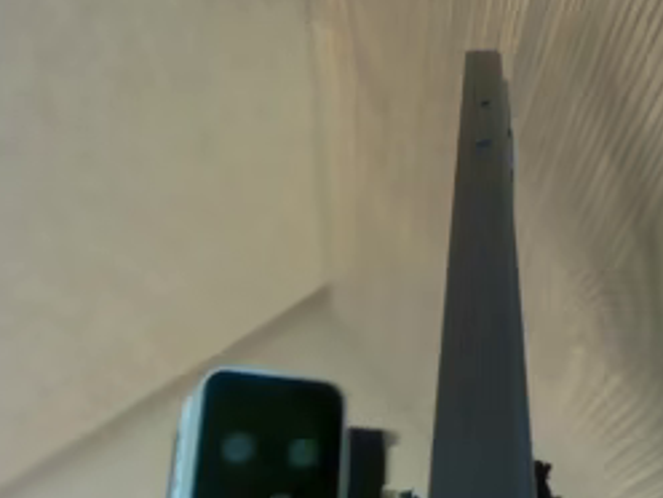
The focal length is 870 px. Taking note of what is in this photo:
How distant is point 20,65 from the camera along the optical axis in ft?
1.488

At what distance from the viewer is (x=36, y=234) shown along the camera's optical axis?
0.576m

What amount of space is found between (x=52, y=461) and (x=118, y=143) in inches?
18.17

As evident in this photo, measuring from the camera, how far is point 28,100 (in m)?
0.475

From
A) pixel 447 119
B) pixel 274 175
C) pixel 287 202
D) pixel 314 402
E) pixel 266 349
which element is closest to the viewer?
pixel 314 402

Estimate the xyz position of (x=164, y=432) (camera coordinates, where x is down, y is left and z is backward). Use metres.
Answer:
(0.186, 0.163, -0.940)

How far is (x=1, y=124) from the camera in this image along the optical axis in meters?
0.480

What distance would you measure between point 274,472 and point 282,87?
15.28 inches

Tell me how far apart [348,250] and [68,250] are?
249mm

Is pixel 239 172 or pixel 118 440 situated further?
pixel 118 440

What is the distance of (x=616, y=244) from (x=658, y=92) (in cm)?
9.9

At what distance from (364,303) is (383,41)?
0.400 meters

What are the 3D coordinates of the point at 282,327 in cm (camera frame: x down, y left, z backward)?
(8.4, 4.8, -96.5)

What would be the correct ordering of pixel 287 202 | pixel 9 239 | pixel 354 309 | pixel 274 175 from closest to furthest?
pixel 9 239, pixel 274 175, pixel 287 202, pixel 354 309

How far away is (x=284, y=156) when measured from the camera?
2.196ft

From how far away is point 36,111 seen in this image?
486mm

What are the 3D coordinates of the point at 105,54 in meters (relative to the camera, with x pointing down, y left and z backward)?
(-0.100, 0.113, -0.478)

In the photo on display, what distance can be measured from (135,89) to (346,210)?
0.766ft

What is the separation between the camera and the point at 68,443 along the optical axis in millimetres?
881

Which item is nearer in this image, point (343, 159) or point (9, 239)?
point (9, 239)

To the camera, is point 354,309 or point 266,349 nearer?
point 354,309

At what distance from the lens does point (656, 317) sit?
0.373 m

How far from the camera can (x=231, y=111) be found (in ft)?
1.907
